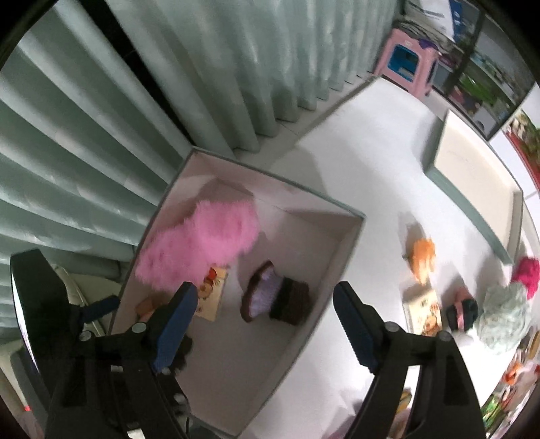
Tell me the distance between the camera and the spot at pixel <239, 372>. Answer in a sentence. I'd estimate 240 mm.
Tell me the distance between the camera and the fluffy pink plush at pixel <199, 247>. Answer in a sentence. I'd estimate 218 mm.
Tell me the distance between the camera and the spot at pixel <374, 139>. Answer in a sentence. I'd estimate 293 mm.
